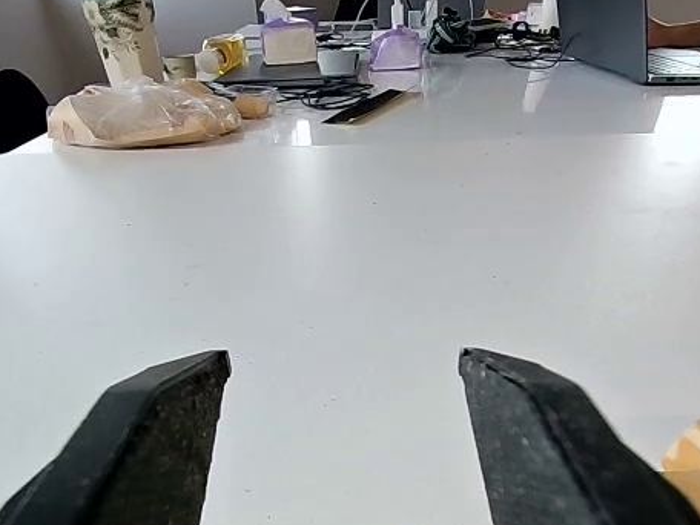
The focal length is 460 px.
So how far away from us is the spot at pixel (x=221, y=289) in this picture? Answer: approximately 11.5 in
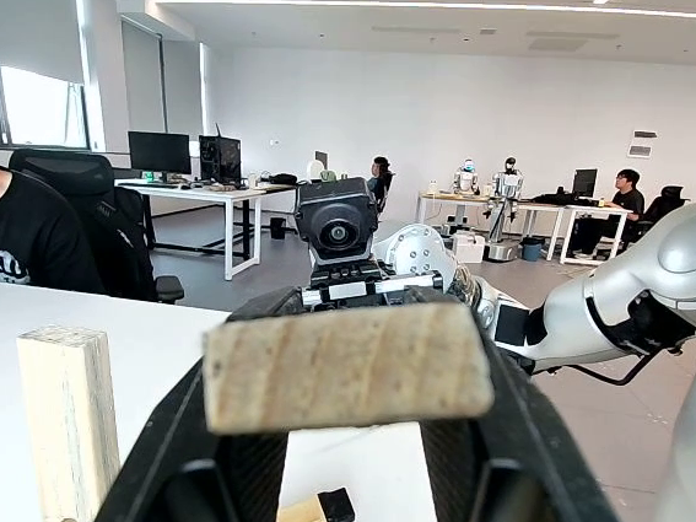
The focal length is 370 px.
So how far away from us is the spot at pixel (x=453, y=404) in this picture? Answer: approximately 2.2 in
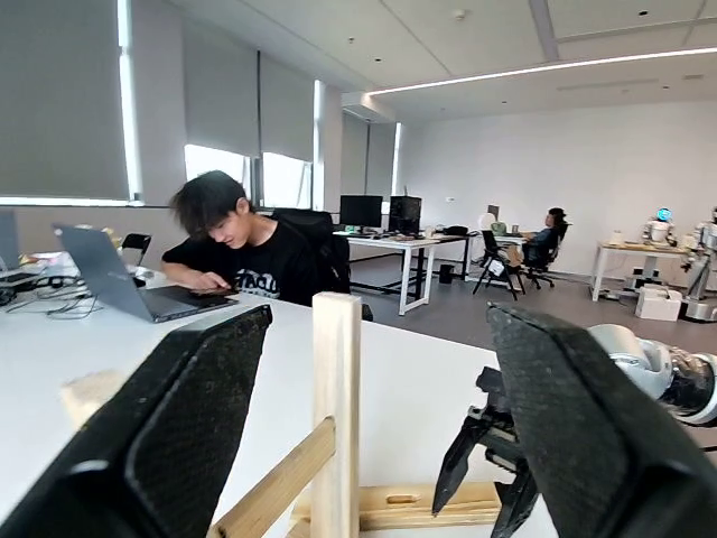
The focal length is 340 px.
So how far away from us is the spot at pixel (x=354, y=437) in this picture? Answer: approximately 10.2 in
